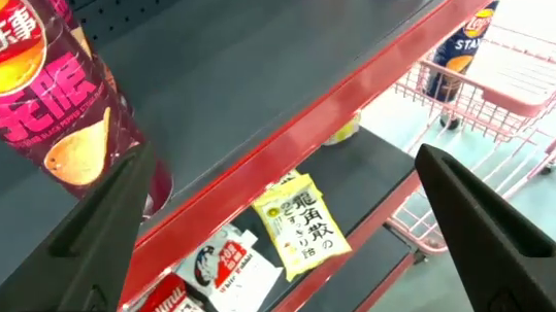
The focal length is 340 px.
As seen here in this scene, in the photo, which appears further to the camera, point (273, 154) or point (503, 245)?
point (273, 154)

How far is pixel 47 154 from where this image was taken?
0.618 feet

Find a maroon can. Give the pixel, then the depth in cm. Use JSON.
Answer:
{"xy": [31, 81], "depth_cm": 16.2}

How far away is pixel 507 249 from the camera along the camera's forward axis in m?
0.083

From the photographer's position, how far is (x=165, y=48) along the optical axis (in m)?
0.421

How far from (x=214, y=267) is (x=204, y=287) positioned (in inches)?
1.55

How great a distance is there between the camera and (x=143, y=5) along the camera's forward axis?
0.468 metres

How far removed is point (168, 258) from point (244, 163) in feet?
0.331

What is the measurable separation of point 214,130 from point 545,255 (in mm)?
261

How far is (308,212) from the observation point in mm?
681

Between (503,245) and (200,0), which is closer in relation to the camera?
(503,245)

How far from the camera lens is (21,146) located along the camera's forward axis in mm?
182

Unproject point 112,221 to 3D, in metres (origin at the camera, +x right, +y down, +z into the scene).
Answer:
(-0.044, 0.018, 0.088)

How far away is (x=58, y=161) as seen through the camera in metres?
0.193

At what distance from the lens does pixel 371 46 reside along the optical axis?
13.65 inches

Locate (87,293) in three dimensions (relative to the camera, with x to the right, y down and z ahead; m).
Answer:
(-0.044, 0.032, 0.075)

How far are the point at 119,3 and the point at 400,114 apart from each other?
122.2 centimetres

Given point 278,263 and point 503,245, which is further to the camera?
point 278,263
